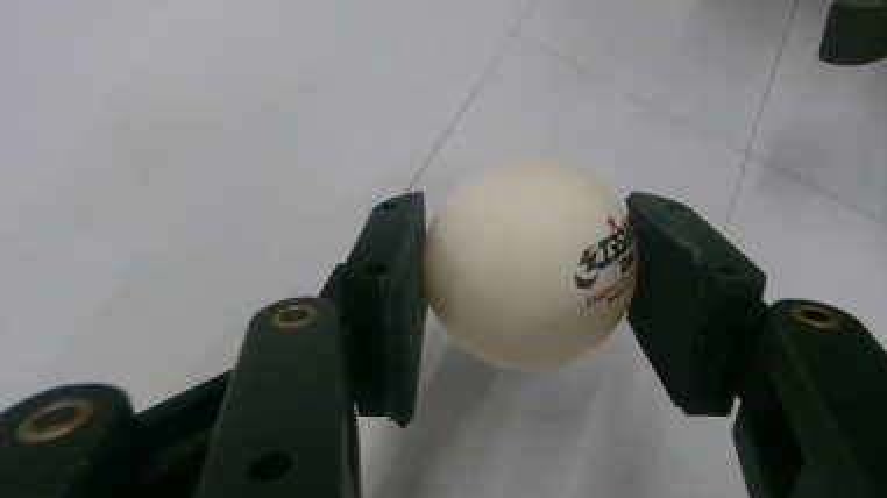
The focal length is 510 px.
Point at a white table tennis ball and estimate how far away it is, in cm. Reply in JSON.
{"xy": [529, 266], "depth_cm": 7.1}
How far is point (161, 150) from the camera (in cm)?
14.0
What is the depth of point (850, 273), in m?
0.16
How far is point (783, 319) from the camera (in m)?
0.07
